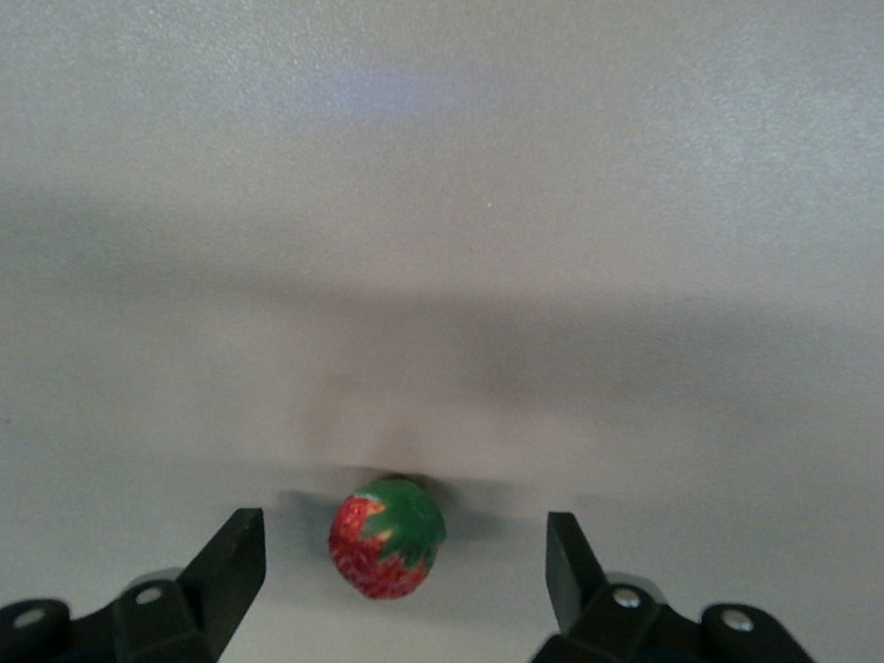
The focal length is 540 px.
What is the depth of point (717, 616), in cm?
10.0
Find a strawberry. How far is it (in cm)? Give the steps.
Pixel: (388, 528)
Endpoints: (346, 579), (428, 497)
Size in pixels = sqrt((428 - 346)^2 + (579 - 497)^2) = 116 px
Physical size: about 3.1 cm
Distance = focal length * physical size / size in pixels = 540 * 3.1 / 116 = 14.4 cm
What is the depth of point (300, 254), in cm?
14.3
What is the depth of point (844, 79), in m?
0.134
